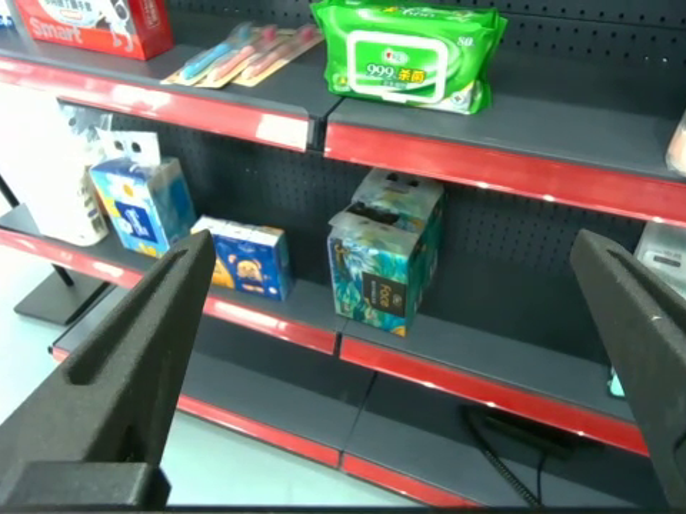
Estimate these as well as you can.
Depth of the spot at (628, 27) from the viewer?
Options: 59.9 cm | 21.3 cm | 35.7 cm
59.9 cm
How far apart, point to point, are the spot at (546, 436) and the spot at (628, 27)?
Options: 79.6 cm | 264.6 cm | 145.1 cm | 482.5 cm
79.6 cm
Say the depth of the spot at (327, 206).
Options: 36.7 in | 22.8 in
36.7 in
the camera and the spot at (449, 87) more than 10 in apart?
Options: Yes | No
Yes
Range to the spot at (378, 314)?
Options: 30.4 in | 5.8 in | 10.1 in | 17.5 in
30.4 in
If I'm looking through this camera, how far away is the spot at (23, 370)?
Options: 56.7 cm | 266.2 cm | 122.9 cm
122.9 cm
